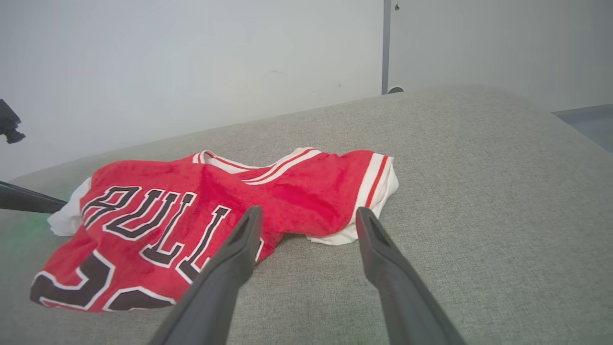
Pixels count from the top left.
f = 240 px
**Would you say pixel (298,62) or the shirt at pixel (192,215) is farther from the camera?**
Of pixel (298,62) and the shirt at pixel (192,215), the more distant from the viewpoint is pixel (298,62).

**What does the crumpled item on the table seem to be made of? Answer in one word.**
Fabric

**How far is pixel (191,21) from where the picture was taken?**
The distance from the camera to pixel (191,21) is 468 mm.

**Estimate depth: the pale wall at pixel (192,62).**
From the lens, the pale wall at pixel (192,62) is about 518 mm away.

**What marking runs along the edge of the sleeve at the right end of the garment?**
Red and white stripes

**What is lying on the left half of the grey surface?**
It is a crumpled red sports jersey with white trim.

